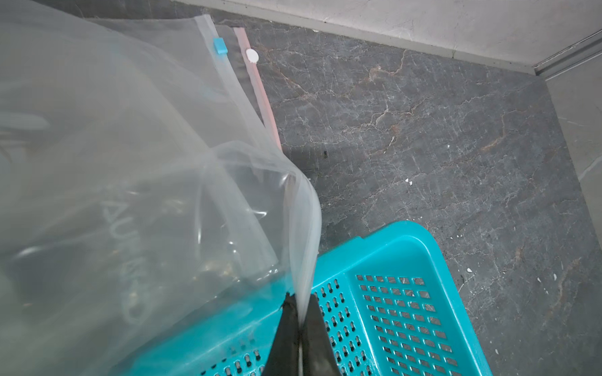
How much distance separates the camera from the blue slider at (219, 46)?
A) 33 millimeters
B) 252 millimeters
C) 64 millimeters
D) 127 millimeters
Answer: B
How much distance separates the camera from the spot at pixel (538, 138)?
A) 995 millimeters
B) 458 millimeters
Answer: B
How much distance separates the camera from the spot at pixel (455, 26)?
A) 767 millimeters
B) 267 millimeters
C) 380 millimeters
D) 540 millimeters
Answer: C
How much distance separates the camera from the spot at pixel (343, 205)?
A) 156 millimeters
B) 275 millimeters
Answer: B
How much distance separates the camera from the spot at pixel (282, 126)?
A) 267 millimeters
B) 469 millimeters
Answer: A
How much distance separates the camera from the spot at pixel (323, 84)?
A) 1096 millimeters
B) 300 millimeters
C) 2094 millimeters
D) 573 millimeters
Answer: B
